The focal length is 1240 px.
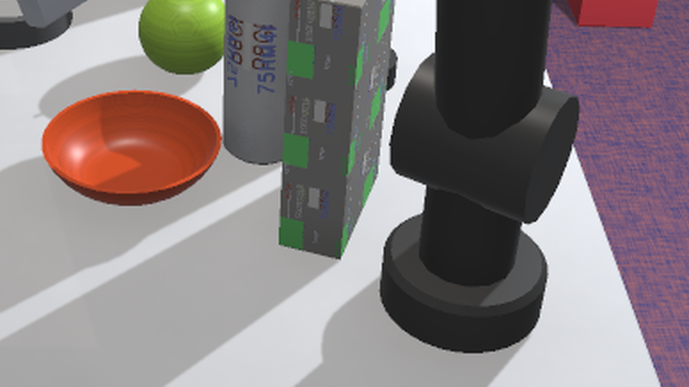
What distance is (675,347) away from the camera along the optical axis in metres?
1.81

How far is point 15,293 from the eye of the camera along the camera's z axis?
28.02 inches

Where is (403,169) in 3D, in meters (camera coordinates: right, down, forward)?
(0.031, -0.013, 0.661)

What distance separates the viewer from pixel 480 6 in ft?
1.86

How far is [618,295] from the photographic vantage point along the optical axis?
0.75 meters

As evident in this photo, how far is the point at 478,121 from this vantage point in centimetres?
62.1

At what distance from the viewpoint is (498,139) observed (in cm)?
62.6

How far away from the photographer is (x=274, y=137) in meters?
0.81

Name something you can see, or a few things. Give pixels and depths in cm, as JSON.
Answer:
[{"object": "box", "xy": [336, 89], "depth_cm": 68.4}, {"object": "bowl", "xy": [132, 146], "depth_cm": 82.7}, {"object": "can", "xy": [256, 55], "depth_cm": 77.2}]

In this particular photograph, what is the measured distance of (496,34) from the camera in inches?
22.79
